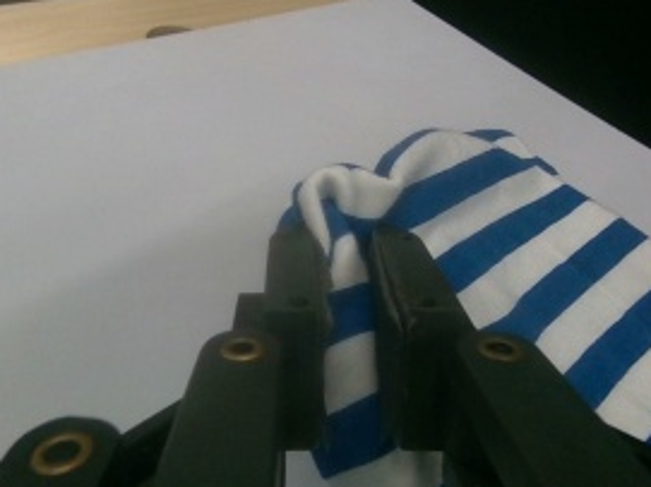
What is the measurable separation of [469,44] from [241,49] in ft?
0.73

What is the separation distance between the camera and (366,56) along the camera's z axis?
40.2 cm

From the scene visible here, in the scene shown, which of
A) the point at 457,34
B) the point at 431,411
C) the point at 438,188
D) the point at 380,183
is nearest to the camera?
the point at 431,411

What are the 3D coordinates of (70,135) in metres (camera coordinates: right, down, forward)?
(-0.130, -0.055, 0.257)

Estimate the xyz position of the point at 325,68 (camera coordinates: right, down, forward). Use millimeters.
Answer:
(-1, -126, 374)

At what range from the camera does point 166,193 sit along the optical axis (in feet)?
0.82

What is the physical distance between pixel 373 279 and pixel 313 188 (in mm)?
36

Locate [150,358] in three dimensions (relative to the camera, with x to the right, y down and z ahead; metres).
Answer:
(-0.066, 0.044, 0.194)

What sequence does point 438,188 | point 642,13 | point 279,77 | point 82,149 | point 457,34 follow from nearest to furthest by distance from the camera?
point 438,188, point 82,149, point 279,77, point 457,34, point 642,13

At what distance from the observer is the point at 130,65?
1.015ft

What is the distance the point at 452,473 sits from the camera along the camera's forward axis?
7.6cm

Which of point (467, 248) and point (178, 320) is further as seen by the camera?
point (178, 320)

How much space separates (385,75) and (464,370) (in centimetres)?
35.3

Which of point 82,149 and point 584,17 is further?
point 584,17

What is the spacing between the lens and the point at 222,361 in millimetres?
68

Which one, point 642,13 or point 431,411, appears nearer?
point 431,411

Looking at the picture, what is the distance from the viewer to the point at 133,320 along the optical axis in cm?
20.2

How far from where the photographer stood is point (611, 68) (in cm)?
74.7

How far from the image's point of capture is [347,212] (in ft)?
0.42

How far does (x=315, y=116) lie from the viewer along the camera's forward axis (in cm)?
33.0

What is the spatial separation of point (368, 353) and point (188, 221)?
6.56 inches

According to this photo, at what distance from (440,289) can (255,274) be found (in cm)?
15.7

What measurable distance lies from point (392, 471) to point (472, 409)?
3.1cm
